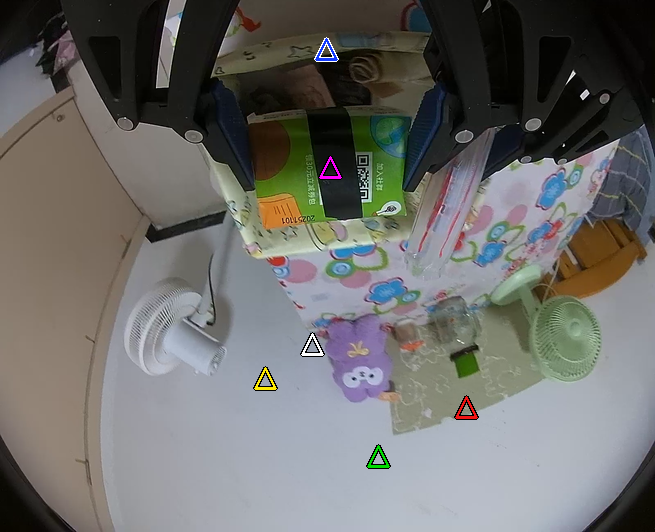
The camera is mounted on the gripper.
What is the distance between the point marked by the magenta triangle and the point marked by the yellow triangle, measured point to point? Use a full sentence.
The straight-line distance between the point marked by the magenta triangle and the point marked by the yellow triangle is 0.672 m.

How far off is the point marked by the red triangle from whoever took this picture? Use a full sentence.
The point marked by the red triangle is at a depth of 0.479 m.

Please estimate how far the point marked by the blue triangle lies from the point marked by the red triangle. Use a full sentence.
distance from the point marked by the blue triangle to the point marked by the red triangle is roughly 0.717 m

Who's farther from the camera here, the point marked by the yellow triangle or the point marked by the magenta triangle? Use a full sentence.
Ranking the point marked by the yellow triangle and the point marked by the magenta triangle by depth, the farther comes out as the point marked by the yellow triangle.

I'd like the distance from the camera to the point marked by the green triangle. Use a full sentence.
The z-distance from the camera to the point marked by the green triangle is 0.449 m.

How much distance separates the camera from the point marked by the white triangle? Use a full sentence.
The camera sees the point marked by the white triangle at a depth of 0.669 m.

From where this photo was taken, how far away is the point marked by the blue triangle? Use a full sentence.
Looking through the camera, the point marked by the blue triangle is about 0.094 m away.

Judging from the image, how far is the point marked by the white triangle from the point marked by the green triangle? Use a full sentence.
The real-world distance between the point marked by the white triangle and the point marked by the green triangle is approximately 0.363 m.

